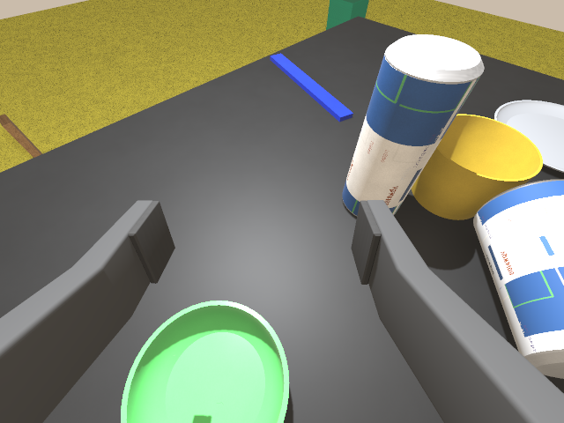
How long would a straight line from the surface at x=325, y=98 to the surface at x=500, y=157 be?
206 mm.
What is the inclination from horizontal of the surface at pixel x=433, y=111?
90°.
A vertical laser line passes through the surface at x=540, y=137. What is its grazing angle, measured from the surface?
90°.
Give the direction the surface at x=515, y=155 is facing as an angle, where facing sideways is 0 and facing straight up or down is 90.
5°.
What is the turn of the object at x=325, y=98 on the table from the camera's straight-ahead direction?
30°.
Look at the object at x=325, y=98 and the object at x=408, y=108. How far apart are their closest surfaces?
102 mm.
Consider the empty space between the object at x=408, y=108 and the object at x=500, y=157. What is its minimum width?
12 mm.
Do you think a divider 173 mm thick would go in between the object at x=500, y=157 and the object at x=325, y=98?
No.
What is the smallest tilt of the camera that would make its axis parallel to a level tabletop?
54°.
